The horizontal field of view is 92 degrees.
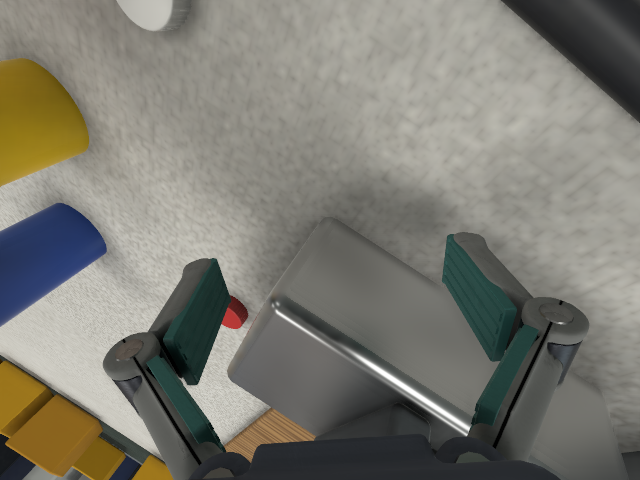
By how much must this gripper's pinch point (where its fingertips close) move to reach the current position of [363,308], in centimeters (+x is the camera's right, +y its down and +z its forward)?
(1.6, 2.1, 1.3)

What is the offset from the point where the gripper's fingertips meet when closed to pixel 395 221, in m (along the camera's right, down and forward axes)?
(0.036, -0.022, 0.031)

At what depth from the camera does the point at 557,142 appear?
11.8 centimetres

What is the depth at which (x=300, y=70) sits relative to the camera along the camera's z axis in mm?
139

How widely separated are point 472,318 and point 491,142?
72mm

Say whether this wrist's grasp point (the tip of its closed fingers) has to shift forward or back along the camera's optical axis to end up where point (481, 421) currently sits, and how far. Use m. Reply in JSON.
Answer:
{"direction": "back", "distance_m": 0.065}

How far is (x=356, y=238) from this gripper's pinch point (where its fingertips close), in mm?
47

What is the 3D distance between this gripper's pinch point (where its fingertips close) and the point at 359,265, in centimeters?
3.4

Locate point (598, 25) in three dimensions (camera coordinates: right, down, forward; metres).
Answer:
(0.081, -0.063, 0.090)

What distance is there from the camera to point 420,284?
0.576 ft

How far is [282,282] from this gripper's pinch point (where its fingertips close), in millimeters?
25

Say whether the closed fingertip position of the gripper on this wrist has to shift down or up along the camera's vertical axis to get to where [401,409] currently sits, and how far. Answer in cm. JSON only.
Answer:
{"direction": "down", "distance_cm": 6.2}

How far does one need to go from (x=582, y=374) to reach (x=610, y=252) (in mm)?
90

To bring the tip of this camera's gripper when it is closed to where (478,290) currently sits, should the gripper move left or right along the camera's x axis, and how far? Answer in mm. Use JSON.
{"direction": "right", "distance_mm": 48}

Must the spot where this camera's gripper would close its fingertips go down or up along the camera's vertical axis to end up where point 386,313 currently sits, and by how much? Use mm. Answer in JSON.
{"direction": "down", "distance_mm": 24}

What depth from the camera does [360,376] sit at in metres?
0.140

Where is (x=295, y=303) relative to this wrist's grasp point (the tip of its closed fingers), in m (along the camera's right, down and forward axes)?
(-0.016, 0.016, 0.000)

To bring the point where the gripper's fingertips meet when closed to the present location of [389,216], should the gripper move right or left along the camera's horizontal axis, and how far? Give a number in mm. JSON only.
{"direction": "right", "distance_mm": 32}

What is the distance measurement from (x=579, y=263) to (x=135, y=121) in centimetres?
26.0

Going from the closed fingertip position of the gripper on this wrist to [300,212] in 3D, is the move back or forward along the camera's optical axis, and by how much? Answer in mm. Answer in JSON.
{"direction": "forward", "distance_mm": 54}
